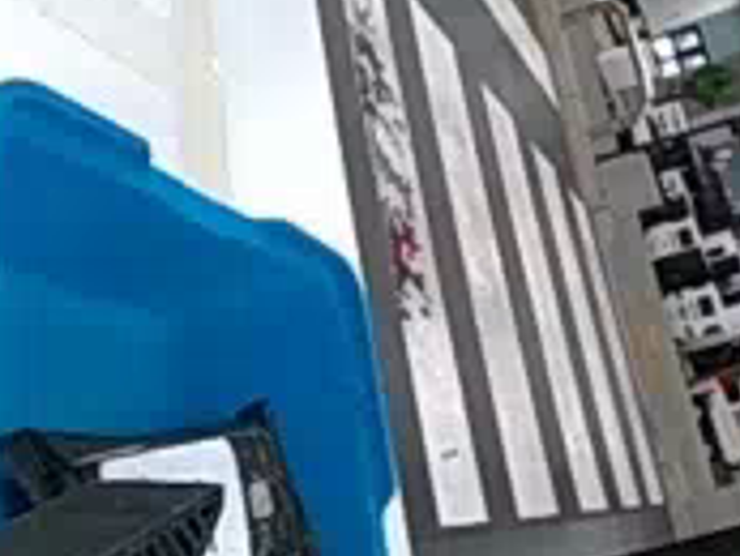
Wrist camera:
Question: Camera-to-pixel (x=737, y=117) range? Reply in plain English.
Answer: It's about 23.1ft away.

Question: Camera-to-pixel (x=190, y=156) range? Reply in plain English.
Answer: It's about 1.7ft away.

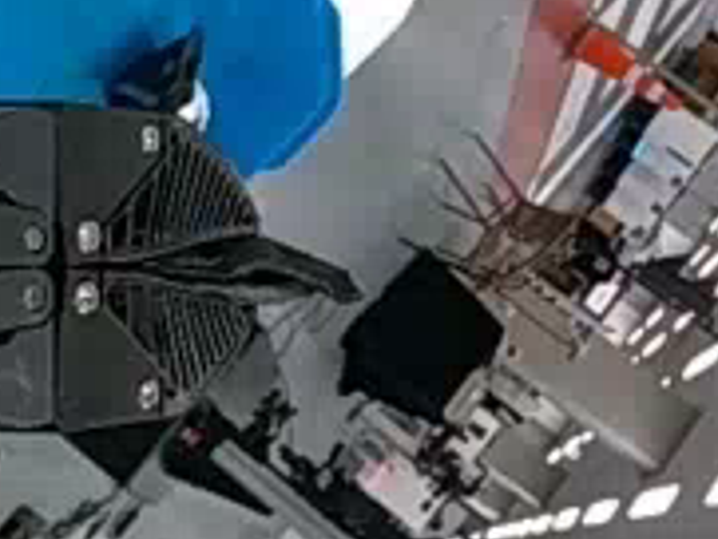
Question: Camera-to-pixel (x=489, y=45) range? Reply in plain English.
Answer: It's about 12.5ft away.

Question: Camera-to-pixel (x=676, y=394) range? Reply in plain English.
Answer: It's about 25.9ft away.

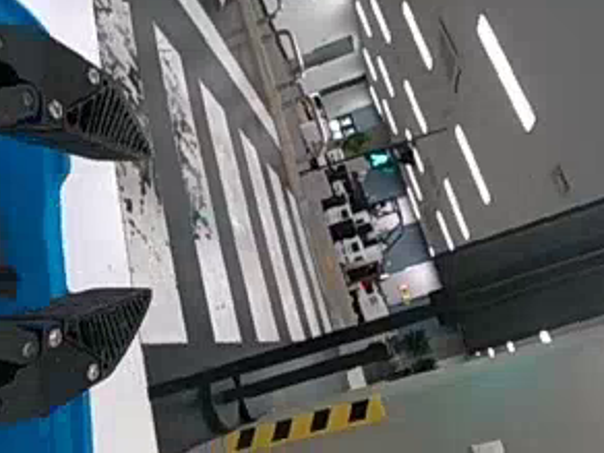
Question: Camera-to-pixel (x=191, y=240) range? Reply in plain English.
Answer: It's about 8.5ft away.

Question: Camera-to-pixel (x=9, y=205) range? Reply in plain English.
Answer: It's about 0.9ft away.

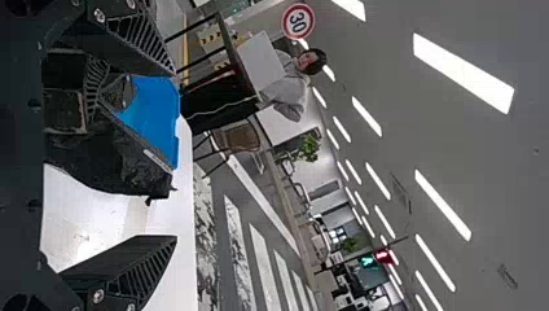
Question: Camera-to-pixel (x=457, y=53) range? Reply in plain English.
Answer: It's about 8.4ft away.

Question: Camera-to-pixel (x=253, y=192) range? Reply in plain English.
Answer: It's about 16.4ft away.

